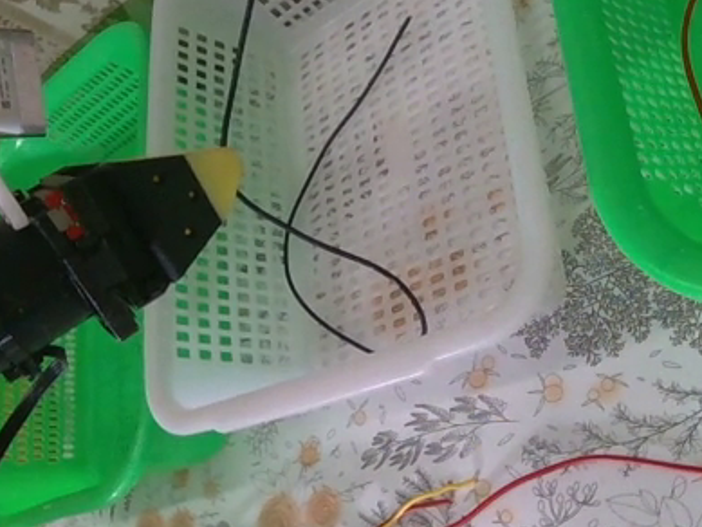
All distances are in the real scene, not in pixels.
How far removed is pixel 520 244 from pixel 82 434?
0.501m

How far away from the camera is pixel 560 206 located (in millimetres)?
384

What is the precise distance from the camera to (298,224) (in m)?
0.518

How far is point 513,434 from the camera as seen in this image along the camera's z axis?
371 mm

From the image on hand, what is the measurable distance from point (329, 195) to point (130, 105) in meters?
0.249

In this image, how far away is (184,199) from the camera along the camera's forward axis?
1.084 feet

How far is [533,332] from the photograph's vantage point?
1.237 ft

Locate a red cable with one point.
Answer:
(684, 38)

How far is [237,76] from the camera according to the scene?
532 millimetres

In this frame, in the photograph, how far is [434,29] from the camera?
0.473 m

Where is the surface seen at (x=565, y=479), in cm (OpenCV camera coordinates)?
(10.9, 10.9, 34.5)

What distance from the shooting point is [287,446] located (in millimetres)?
482

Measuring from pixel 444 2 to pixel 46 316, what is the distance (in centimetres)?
32.2

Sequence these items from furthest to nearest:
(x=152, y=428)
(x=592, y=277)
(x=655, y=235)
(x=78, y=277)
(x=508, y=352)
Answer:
(x=152, y=428), (x=508, y=352), (x=592, y=277), (x=78, y=277), (x=655, y=235)

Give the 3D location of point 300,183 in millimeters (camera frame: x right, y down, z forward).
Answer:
(-36, -59, 528)

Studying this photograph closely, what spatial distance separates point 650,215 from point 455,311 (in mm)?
167

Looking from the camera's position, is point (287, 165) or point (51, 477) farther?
point (51, 477)

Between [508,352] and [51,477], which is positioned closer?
[508,352]
